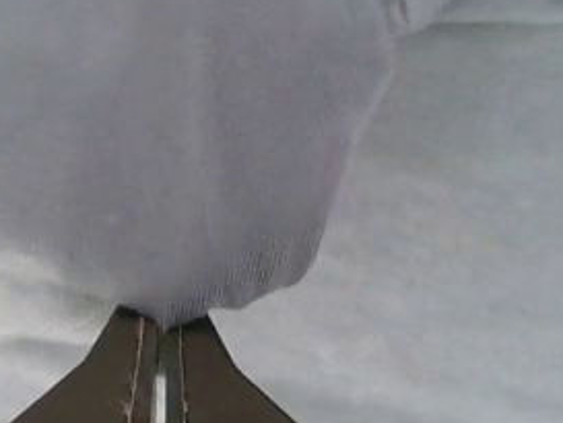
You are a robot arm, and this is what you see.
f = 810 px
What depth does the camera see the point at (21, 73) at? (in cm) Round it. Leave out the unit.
18
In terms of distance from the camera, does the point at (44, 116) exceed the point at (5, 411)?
no
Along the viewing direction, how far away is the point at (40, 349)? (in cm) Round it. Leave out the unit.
22
